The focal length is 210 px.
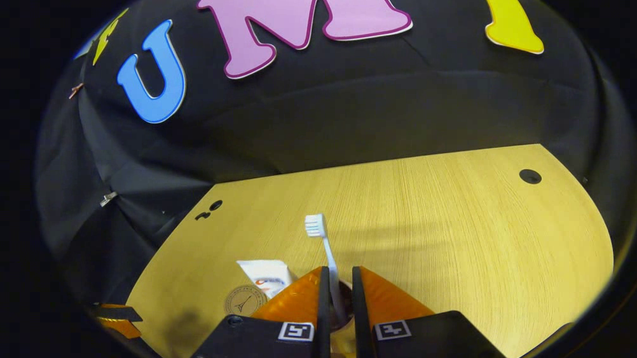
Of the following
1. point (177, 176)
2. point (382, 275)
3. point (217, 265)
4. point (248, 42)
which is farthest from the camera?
point (177, 176)

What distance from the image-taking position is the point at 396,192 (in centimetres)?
35.1

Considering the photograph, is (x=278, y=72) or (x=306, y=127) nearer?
(x=278, y=72)

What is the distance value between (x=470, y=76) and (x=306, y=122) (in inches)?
13.62

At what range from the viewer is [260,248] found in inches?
13.95

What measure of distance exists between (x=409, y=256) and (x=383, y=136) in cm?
27.6

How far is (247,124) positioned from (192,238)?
37.8 cm

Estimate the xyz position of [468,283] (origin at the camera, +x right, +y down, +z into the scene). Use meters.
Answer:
(0.168, 0.137, 0.157)

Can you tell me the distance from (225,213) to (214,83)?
14.89 inches

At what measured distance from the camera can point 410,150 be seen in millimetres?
410

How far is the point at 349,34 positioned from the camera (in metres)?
0.25

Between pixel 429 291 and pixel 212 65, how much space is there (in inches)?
22.00

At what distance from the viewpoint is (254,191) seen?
0.56 m

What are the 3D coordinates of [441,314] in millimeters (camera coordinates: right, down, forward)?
(52, 68, 58)

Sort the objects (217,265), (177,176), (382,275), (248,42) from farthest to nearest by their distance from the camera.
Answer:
(177,176)
(217,265)
(248,42)
(382,275)

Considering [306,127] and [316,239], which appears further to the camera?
[306,127]

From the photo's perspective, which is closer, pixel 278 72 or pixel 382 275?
pixel 382 275

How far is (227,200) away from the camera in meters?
0.58

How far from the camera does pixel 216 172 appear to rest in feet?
2.05

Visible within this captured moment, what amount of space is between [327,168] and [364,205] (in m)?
0.19

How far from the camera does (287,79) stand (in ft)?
1.10

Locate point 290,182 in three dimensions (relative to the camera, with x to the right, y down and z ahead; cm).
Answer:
(-7.4, 1.0, 53.1)

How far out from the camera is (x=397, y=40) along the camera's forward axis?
9.48 inches
